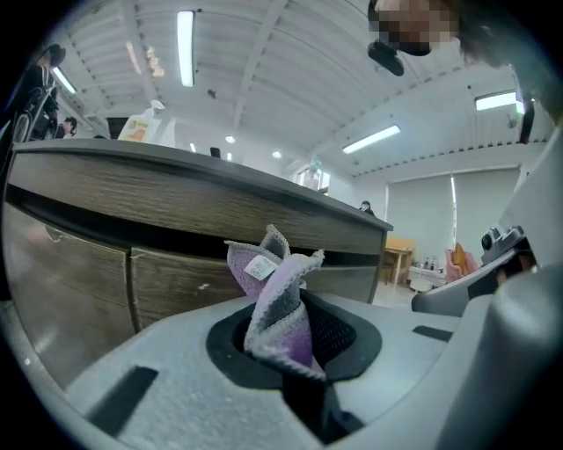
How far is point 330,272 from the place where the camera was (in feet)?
0.591

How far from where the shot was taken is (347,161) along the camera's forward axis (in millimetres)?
3432

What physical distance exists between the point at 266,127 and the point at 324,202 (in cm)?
333.2

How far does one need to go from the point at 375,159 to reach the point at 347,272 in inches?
158.46

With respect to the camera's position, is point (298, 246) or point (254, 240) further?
point (298, 246)

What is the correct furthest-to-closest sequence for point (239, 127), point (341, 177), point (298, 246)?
point (341, 177), point (239, 127), point (298, 246)

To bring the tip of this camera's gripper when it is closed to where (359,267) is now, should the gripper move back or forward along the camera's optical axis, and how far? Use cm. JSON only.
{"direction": "forward", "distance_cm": 10.3}

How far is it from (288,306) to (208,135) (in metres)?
3.960

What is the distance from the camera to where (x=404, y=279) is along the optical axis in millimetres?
2219

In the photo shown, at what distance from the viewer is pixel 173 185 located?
0.091m

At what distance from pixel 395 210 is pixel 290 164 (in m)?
3.313

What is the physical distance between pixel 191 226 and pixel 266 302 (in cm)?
8.9

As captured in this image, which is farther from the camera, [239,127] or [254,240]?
[239,127]

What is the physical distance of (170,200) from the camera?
9.1 centimetres

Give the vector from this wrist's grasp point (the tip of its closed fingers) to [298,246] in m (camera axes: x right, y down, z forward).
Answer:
(0.004, -0.029, 0.040)

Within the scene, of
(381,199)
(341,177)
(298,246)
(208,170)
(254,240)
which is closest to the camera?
(208,170)

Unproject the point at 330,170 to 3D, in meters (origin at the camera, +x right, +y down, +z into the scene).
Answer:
(1.285, -1.640, 3.781)

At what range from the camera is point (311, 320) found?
82 mm

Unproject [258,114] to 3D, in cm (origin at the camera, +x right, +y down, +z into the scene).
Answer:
(-60.8, -226.6, 224.3)

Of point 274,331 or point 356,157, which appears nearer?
point 274,331

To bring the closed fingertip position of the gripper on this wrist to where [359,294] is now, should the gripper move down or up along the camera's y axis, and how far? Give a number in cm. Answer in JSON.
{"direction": "down", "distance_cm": 8.1}

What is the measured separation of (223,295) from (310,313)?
3.40 inches

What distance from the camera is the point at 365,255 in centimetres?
22.0

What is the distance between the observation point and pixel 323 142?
9.220 feet

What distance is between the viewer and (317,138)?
275.9cm

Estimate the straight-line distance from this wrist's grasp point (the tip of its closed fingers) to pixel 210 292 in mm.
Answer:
84

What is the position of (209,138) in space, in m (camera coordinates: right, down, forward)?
(-2.001, -2.225, 2.782)
